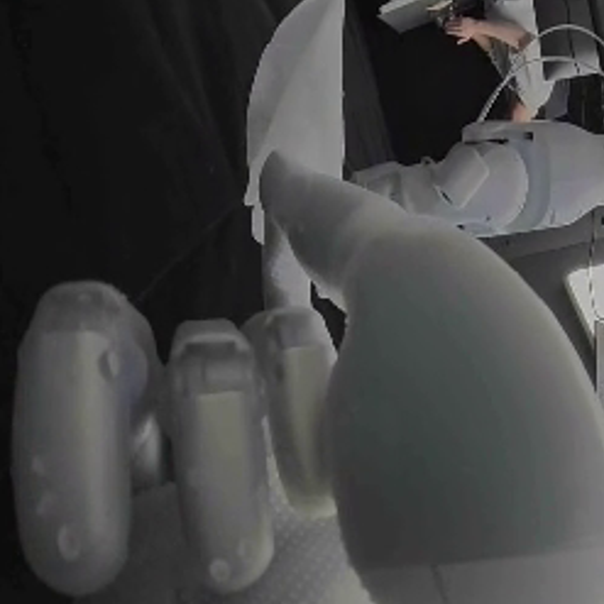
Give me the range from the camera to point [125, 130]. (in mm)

529 millimeters

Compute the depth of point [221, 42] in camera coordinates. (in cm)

75.4 centimeters

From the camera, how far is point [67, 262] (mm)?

439 millimeters

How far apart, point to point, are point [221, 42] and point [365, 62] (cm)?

140.9 centimeters

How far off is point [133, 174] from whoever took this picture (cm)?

54.4 centimeters

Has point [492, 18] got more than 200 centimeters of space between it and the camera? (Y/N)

N

